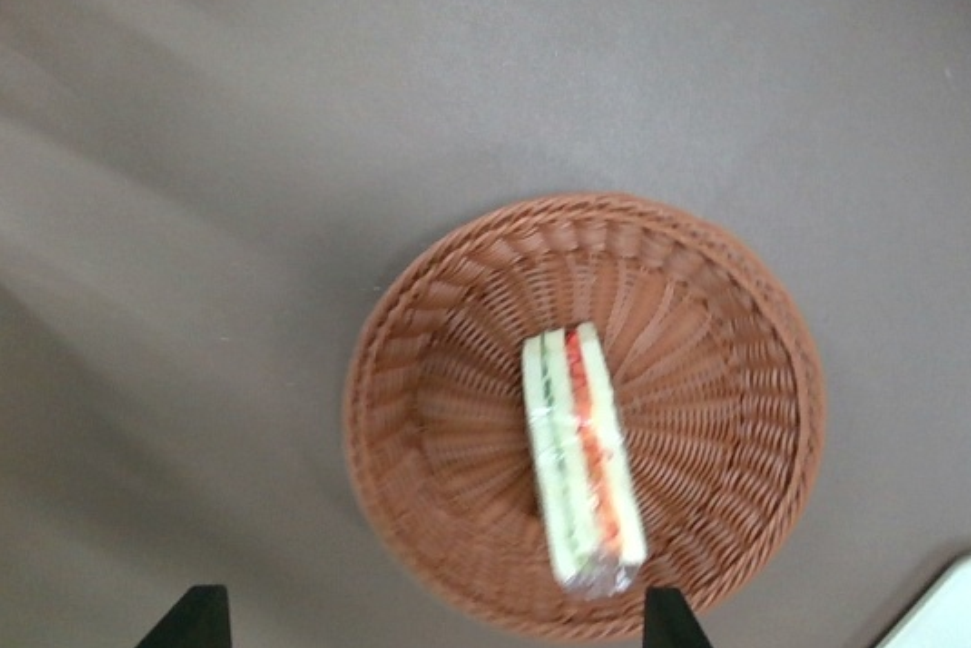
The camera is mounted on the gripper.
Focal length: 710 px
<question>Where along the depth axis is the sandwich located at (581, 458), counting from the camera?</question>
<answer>40.0 centimeters</answer>
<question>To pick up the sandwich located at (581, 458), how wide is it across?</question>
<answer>5.3 centimeters</answer>
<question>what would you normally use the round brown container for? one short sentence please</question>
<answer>it's normally used for holding or serving things like bread, fruit or snacks.</answer>
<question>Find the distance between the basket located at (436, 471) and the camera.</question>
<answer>49.1 centimeters</answer>
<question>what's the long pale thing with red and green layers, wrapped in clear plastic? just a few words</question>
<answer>a wrapped sandwich</answer>
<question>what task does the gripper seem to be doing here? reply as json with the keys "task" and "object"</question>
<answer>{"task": "picking up a sandwich from a basket or placing it in there", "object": "sandwich"}</answer>
